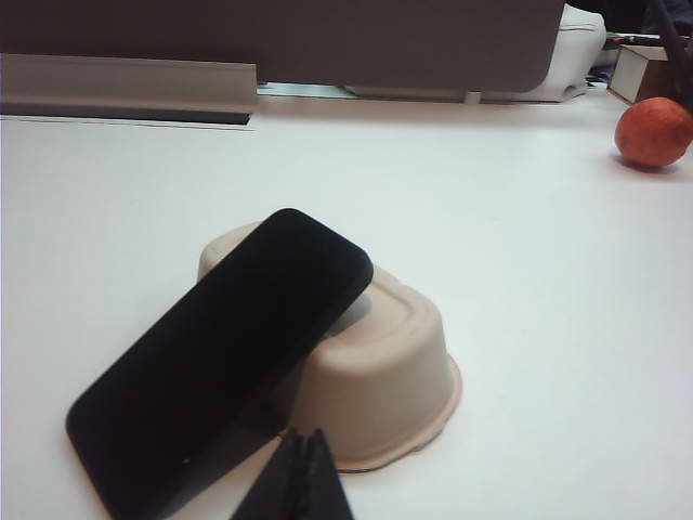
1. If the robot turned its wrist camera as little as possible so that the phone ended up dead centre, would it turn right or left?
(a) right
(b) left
(b) left
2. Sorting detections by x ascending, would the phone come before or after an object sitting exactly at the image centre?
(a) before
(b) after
(a) before
